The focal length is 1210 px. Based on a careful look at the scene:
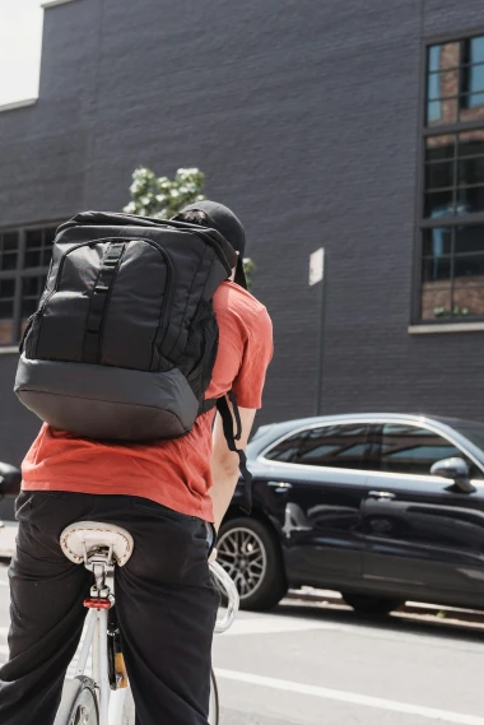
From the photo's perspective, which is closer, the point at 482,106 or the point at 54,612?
the point at 54,612

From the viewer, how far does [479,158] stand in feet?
59.4

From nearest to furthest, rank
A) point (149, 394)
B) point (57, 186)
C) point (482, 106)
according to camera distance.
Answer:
point (149, 394)
point (482, 106)
point (57, 186)

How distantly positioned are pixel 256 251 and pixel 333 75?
312cm

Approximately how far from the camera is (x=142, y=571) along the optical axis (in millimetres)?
2505

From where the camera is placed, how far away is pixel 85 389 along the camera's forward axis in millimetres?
2412

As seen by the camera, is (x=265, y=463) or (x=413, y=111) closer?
(x=265, y=463)

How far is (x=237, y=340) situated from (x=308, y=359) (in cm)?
1676

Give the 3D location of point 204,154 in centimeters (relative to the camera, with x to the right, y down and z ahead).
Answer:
(-66, -365, 2151)

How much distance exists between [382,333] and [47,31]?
10.9 meters

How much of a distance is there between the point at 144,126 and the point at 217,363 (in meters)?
20.5

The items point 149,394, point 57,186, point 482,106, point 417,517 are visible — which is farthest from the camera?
point 57,186

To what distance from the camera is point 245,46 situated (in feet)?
69.6

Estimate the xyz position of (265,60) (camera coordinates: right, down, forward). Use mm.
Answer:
(404, -5141, 20838)

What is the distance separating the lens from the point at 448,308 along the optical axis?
18.1 meters

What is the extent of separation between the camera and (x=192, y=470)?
2.57 m

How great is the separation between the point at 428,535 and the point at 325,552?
91 centimetres

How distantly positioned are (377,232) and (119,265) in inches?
655

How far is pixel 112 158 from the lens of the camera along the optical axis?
23.1 metres

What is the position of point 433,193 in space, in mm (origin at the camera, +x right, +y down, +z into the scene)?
(2929, -2587, 18552)

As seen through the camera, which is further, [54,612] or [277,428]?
[277,428]

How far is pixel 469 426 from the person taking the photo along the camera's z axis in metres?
9.71

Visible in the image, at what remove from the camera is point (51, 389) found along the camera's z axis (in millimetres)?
2449
